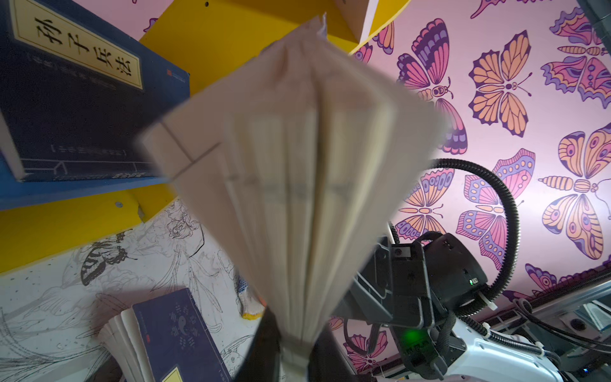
- Subtracting the camera distance of the navy book at (183, 354) from that of the yellow label at (41, 28), is the result negative or positive? Return JSON.
- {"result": "negative"}
- Suppose a laser rangefinder on the camera measures both. Which reflection returns later, the yellow label at (41, 28) or the navy book at (183, 354)? Return JSON.
- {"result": "the navy book"}
- If you read the image row by row starting at the top edge, which of the yellow label at (41, 28) or the top book at (87, 86) comes up first? Return JSON.
- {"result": "the yellow label"}
- Consider two statements: the top book at (87, 86) is to the right of the navy book at (183, 354), and the top book at (87, 86) is to the left of the navy book at (183, 354). Which statement holds, the first claim or the second claim? Return JSON.
- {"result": "the second claim"}
- Suppose a haze effect is added that grows stronger toward the top of the picture; which of the navy book at (183, 354) or the yellow label at (41, 28) looks hazier? Return JSON.
- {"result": "the yellow label"}
- If the camera were centred on the yellow label at (41, 28) and should pan to centre the navy book at (183, 354), which pan direction would be an error, right or left? Return JSON.
- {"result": "left"}
